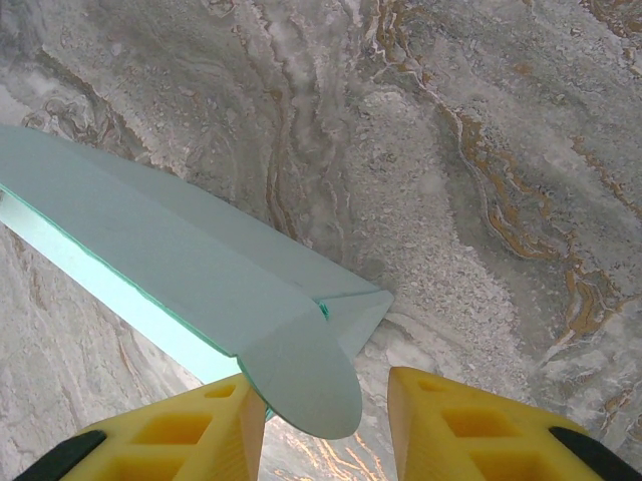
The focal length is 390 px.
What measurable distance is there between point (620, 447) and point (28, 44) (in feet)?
1.618

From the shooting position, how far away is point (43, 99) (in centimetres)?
32.1

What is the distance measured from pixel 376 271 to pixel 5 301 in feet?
0.971

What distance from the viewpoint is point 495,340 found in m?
0.190

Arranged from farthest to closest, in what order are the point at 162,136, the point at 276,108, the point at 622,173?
the point at 162,136, the point at 276,108, the point at 622,173

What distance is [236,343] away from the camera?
84mm

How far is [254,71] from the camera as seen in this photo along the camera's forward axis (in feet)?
0.838

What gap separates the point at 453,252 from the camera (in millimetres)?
201

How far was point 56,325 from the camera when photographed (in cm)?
28.5

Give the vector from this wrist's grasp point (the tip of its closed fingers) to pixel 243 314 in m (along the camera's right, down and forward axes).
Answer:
(-0.020, -0.018, 0.002)

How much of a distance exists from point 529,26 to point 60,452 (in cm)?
25.2

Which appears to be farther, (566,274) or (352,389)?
(566,274)

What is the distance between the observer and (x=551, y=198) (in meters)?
0.189

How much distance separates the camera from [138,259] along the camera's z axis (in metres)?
0.104

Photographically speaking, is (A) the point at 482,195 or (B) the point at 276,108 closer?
(A) the point at 482,195

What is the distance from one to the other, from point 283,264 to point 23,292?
265 mm

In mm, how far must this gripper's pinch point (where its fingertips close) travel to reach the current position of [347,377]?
14

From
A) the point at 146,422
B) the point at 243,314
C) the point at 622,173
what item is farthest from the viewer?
the point at 622,173

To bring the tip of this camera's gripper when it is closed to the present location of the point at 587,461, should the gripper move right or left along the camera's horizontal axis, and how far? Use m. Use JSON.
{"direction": "right", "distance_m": 0.036}

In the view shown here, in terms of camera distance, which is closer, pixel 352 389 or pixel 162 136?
pixel 352 389

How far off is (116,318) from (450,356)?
0.218 metres

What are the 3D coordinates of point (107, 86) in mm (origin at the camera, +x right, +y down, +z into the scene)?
(-165, -119, 299)

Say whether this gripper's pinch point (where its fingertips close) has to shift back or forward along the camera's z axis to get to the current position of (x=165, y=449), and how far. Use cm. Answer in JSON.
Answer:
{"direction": "back", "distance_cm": 3.4}

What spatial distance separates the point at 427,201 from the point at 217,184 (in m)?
0.133

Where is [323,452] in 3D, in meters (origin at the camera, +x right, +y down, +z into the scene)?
(0.001, 0.114, 0.210)

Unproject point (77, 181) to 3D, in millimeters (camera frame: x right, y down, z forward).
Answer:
(-83, -20, 132)

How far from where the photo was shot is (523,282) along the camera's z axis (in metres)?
0.189
